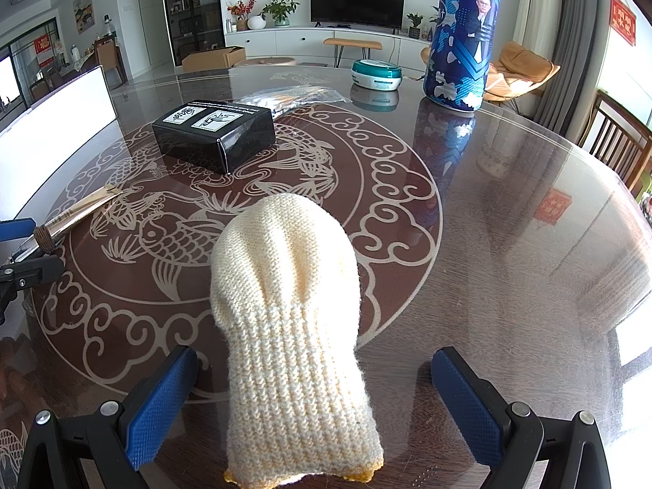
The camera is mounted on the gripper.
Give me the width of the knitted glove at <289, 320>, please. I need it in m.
0.044 meters

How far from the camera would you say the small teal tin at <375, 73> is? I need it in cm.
30.0 centimeters

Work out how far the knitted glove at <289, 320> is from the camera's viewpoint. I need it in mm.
86 millimeters

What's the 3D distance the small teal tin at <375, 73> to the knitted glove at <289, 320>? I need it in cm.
36.2 centimeters

